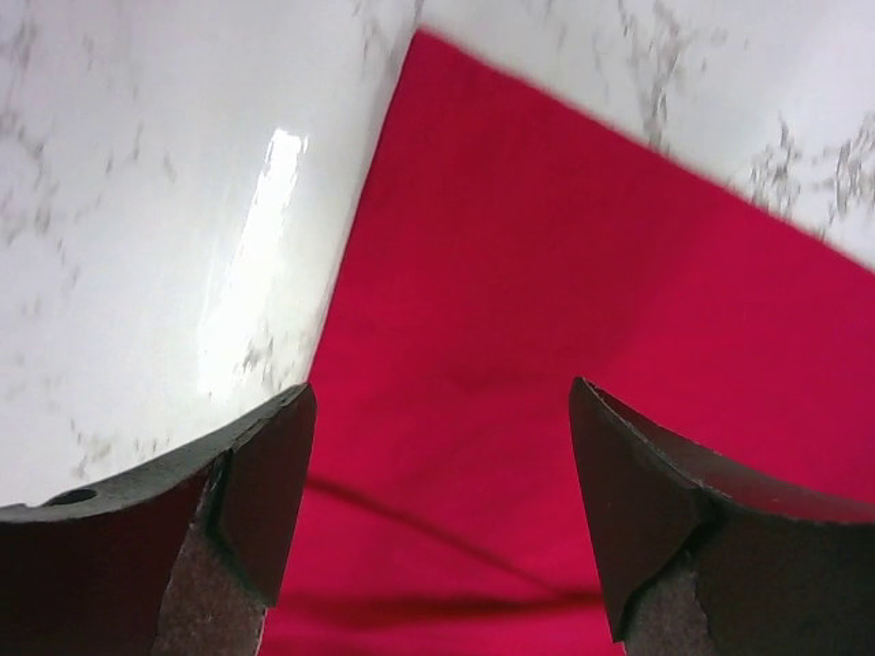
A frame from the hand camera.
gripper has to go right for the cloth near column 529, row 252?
Yes.

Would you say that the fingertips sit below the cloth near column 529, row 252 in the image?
Yes.

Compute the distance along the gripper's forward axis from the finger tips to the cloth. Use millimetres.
89 millimetres.

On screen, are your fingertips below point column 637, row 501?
No.

